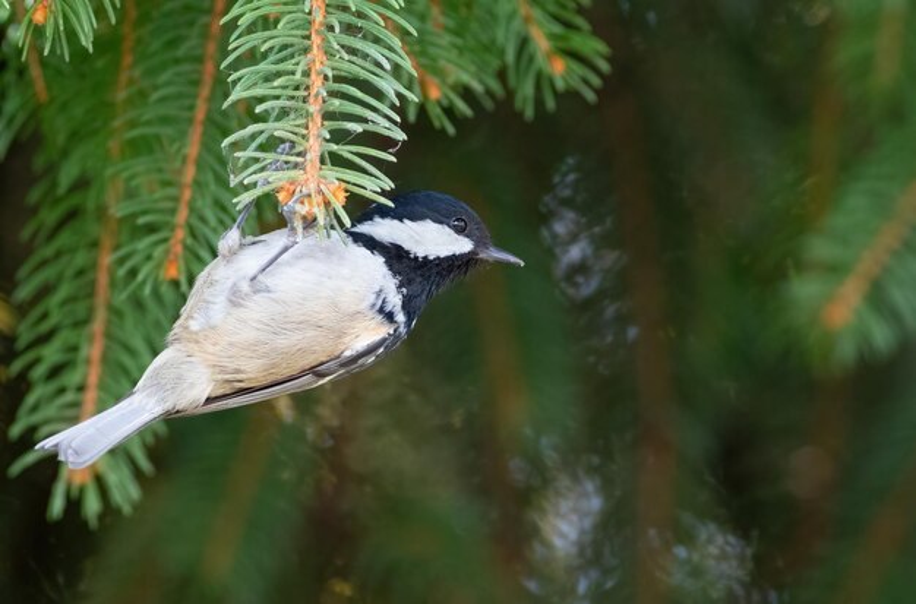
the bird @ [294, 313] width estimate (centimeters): 3.6
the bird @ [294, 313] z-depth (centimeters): 42.1
